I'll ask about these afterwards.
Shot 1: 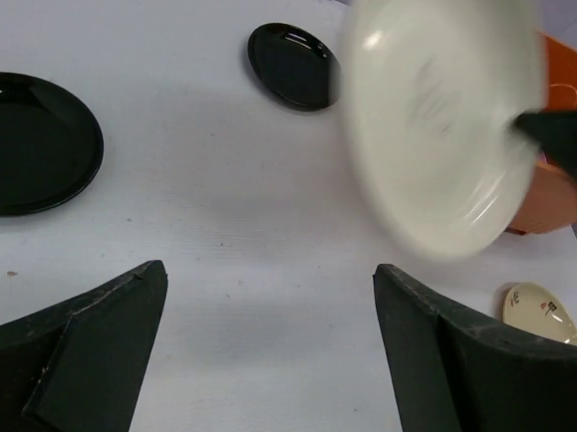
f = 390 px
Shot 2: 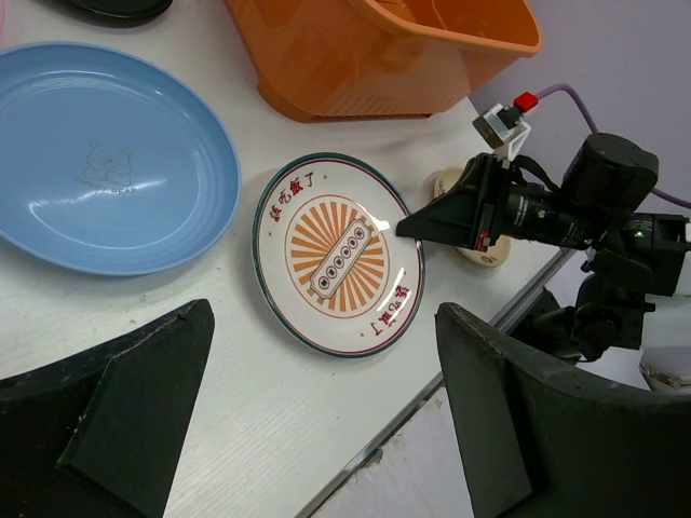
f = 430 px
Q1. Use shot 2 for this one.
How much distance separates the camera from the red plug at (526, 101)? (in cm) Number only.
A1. 43.1

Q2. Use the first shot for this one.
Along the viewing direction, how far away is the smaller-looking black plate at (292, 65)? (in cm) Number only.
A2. 55.8

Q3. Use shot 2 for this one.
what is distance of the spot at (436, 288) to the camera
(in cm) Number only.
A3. 50.9

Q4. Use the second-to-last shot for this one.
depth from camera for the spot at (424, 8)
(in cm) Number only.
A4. 25.6

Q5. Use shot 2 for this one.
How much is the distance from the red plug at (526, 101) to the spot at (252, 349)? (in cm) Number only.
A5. 36.4

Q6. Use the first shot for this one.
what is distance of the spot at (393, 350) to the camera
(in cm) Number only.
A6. 12.3

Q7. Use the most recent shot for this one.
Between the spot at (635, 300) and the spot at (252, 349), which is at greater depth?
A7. spot at (635, 300)

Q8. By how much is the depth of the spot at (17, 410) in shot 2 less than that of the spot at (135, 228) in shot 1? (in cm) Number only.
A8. 31.6

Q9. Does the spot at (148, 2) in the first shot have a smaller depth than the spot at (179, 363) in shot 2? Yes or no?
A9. no

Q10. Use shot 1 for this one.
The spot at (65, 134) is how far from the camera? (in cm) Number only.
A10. 37.6

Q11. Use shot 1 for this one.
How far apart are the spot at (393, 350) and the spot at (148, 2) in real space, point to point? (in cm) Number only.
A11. 54.3

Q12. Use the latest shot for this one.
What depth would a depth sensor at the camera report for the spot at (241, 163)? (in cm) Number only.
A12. 41.2

